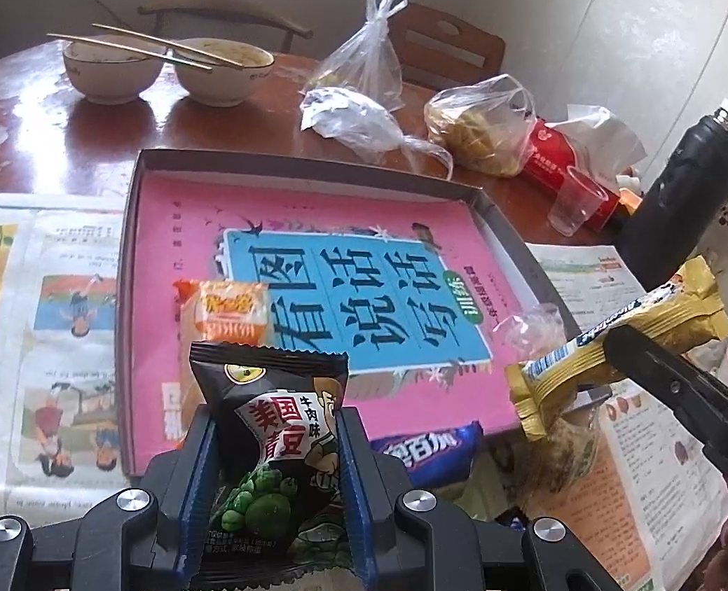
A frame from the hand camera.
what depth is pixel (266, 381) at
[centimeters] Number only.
11.4

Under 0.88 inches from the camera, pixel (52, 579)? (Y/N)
N

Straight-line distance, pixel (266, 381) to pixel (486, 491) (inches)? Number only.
7.0

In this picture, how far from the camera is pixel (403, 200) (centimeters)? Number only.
37.9

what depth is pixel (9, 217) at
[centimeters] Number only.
21.9

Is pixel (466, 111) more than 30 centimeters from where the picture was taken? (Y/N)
Y

